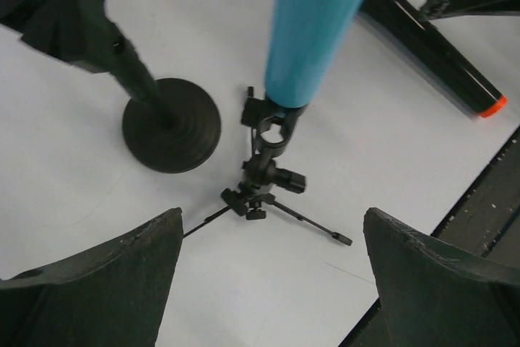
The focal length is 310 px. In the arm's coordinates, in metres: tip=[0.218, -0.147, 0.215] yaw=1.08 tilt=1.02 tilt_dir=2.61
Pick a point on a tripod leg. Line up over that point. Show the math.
Tripod leg: pixel (270, 200)
Spot straight below the gripper: (261, 216)
Gap right in the image ~ 0.009 m
Gap up in the image ~ 0.016 m
Image right, in the arm's axes = (cos(yaw), sin(yaw)) = (cos(1.08), sin(1.08)) = (0.471, 0.882)
Image up, in the arm's axes = (-sin(yaw), cos(yaw)) = (-0.882, 0.471)
Move = gap right * image right + gap up * image up = 0.009 * (0.471, 0.882) + 0.016 * (-0.882, 0.471) = (-0.010, 0.015) m
Goal = tip + move = (0.218, -0.147) + (-0.010, 0.015) = (0.208, -0.132) m
Distance to move = sqrt((-0.010)**2 + 0.015**2) = 0.018 m
Lined up already (within 0.02 m)? 0.018 < 0.02, so yes
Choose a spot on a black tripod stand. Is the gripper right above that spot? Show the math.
Black tripod stand: pixel (257, 111)
Spot straight below the gripper: (261, 216)
Gap right in the image ~ -0.007 m
Gap up in the image ~ 0.058 m
Image right, in the arm's axes = (cos(yaw), sin(yaw)) = (cos(1.08), sin(1.08)) = (0.471, 0.882)
Image up, in the arm's axes = (-sin(yaw), cos(yaw)) = (-0.882, 0.471)
Move = gap right * image right + gap up * image up = -0.007 * (0.471, 0.882) + 0.058 * (-0.882, 0.471) = (-0.054, 0.021) m
Goal = tip + move = (0.218, -0.147) + (-0.054, 0.021) = (0.164, -0.126) m
Distance to move = sqrt((-0.054)**2 + 0.021**2) = 0.058 m
Lined up (within 0.02 m)? 0.058 >= 0.02, so no
